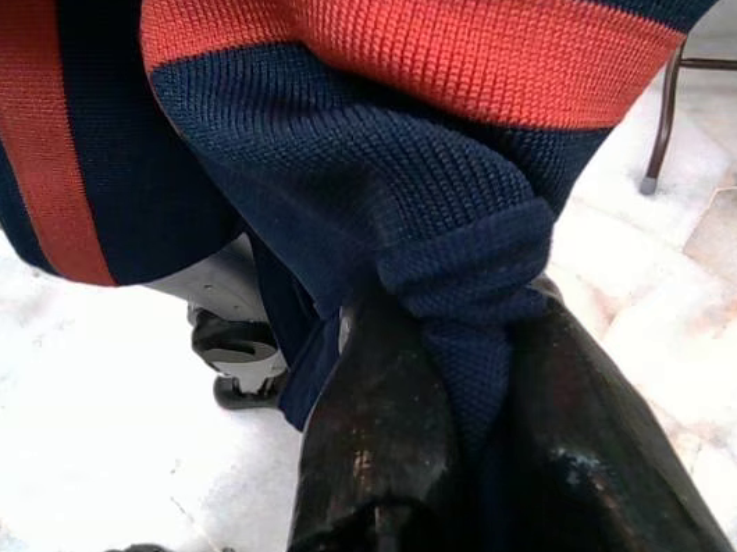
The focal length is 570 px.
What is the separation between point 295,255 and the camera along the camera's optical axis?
0.105m

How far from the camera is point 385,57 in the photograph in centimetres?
6.1

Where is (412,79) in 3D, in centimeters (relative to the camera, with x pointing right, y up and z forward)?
(0.5, 2.1, 6.1)

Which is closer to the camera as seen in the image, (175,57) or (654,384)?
(175,57)

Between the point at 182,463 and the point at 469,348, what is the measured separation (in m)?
0.823

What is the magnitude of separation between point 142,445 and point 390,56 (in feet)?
2.804

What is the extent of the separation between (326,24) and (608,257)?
979 mm

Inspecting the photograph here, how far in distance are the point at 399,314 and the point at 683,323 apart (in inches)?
38.62

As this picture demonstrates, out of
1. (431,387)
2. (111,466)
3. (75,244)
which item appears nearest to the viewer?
(431,387)

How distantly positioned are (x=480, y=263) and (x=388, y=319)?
0.013 metres

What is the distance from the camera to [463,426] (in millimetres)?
61

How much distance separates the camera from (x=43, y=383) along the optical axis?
847 mm

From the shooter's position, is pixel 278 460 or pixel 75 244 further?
pixel 278 460

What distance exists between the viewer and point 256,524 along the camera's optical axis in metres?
0.759

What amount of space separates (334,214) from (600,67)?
0.115 feet

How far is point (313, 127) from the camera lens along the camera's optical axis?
0.220 ft

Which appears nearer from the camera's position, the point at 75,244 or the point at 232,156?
the point at 232,156

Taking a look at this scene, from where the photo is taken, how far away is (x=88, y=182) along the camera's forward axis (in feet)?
0.429

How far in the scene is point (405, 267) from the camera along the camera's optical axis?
0.064 metres

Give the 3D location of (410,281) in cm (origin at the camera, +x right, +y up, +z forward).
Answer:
(0.5, -0.1, 6.3)

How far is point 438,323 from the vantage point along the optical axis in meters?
0.064

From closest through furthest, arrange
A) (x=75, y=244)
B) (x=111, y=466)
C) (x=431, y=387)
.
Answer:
(x=431, y=387)
(x=75, y=244)
(x=111, y=466)

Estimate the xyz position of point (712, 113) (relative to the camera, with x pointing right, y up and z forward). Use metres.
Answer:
(0.667, 0.315, 1.083)
